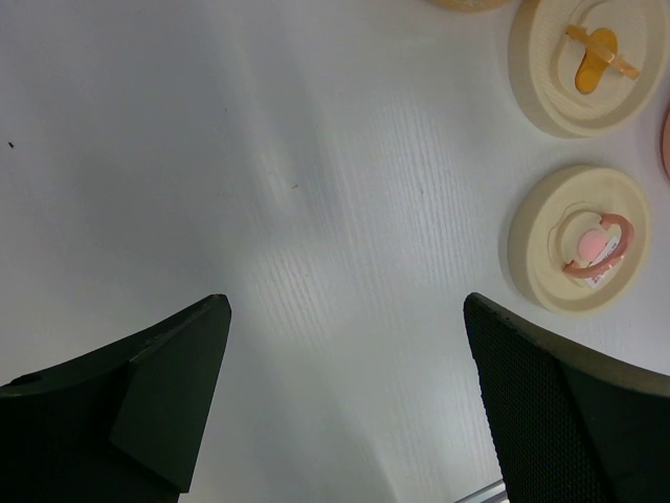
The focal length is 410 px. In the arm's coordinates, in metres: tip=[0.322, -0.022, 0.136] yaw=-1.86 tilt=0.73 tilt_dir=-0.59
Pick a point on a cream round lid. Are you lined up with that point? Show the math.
Cream round lid: at (580, 233)
Spot straight below the gripper: (298, 249)
Gap right in the image ≈ 0.206 m
Gap up in the image ≈ 0.004 m
Image right, in the arm's axes = (cos(yaw), sin(yaw)) = (cos(-1.86), sin(-1.86)) = (-0.285, -0.958)
Image up, in the arm's axes = (-sin(yaw), cos(yaw)) = (0.958, -0.285)
Move = gap right * image right + gap up * image up = 0.206 * (-0.285, -0.958) + 0.004 * (0.958, -0.285) = (-0.055, -0.198) m
Target = tip + move = (0.322, -0.022) + (-0.055, -0.198) = (0.267, -0.220) m
Distance to move = sqrt((-0.055)^2 + (-0.198)^2) = 0.205 m
Lined up (within 0.02 m)? 0.205 >= 0.02, so no
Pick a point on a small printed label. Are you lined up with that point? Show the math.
Small printed label: at (608, 246)
Spot straight below the gripper: (298, 249)
Gap right in the image ≈ 0.233 m
Gap up in the image ≈ -0.007 m
Image right, in the arm's axes = (cos(yaw), sin(yaw)) = (cos(-1.86), sin(-1.86)) = (-0.285, -0.958)
Image up, in the arm's axes = (-sin(yaw), cos(yaw)) = (0.958, -0.285)
Move = gap right * image right + gap up * image up = 0.233 * (-0.285, -0.958) + (-0.007) * (0.958, -0.285) = (-0.073, -0.221) m
Target = tip + move = (0.322, -0.022) + (-0.073, -0.221) = (0.249, -0.243) m
Distance to move = sqrt((-0.073)^2 + (-0.221)^2) = 0.233 m
Lined up (within 0.02 m)? 0.233 >= 0.02, so no
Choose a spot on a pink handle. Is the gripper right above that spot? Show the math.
Pink handle: at (571, 269)
Spot straight below the gripper: (298, 249)
Gap right in the image ≈ 0.201 m
Gap up in the image ≈ -0.024 m
Image right, in the arm's axes = (cos(yaw), sin(yaw)) = (cos(-1.86), sin(-1.86)) = (-0.285, -0.958)
Image up, in the arm's axes = (-sin(yaw), cos(yaw)) = (0.958, -0.285)
Move = gap right * image right + gap up * image up = 0.201 * (-0.285, -0.958) + (-0.024) * (0.958, -0.285) = (-0.080, -0.186) m
Target = tip + move = (0.322, -0.022) + (-0.080, -0.186) = (0.242, -0.208) m
Distance to move = sqrt((-0.080)^2 + (-0.186)^2) = 0.202 m
Lined up (within 0.02 m)? 0.202 >= 0.02, so no
